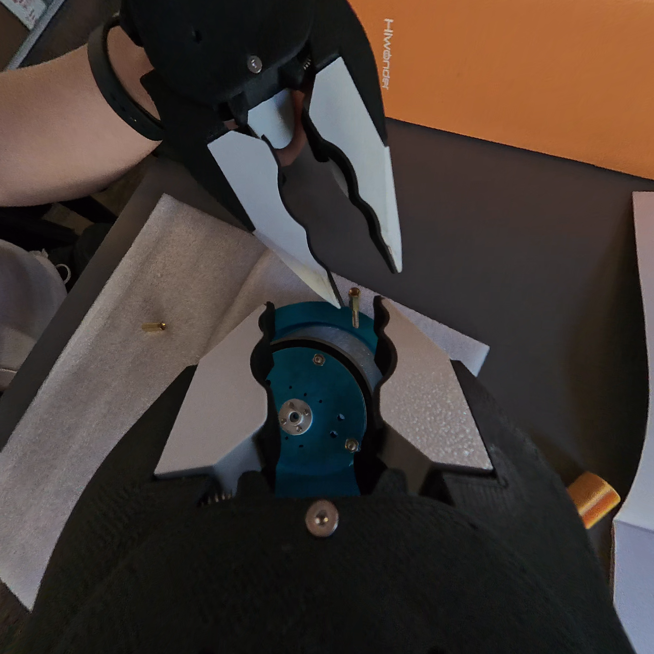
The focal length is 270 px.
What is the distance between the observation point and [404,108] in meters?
0.20

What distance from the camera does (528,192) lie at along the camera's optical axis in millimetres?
193

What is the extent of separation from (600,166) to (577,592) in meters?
0.25

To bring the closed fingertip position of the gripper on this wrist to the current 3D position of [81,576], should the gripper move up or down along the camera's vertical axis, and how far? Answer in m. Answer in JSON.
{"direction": "down", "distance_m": 0.055}

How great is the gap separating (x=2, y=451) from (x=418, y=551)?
323 millimetres

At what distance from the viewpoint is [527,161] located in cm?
19.7

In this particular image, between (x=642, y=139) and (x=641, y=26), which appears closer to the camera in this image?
(x=641, y=26)

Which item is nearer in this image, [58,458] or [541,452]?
[541,452]

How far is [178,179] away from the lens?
0.24 metres

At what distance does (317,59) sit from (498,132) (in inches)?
5.78

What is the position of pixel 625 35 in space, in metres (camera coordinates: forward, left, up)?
(0.126, -0.137, 0.134)

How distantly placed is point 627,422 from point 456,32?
24.0 cm

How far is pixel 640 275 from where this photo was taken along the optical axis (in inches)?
6.53

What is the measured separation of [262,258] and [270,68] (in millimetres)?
114

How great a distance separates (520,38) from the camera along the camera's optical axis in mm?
141

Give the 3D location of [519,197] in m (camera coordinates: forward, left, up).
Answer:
(0.193, -0.136, 0.091)

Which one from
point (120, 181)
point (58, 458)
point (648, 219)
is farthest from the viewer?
point (120, 181)

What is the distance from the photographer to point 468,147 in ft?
0.67

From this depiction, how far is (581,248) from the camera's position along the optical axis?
18.1 cm

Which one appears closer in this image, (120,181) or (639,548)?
(639,548)

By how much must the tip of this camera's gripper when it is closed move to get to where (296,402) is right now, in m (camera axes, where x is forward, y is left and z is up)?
(0.007, 0.016, -0.057)

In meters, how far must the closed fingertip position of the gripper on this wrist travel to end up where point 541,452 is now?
0.16

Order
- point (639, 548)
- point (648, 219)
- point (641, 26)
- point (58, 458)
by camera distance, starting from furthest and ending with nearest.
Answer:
point (58, 458) > point (648, 219) > point (639, 548) > point (641, 26)

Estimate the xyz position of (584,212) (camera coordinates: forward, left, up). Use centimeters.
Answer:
(18.4, -17.3, 7.7)

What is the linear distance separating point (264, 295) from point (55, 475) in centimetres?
20.4

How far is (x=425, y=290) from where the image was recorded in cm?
19.1

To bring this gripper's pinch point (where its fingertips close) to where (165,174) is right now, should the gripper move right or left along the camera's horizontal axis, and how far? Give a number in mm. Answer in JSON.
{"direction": "left", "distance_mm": 140}
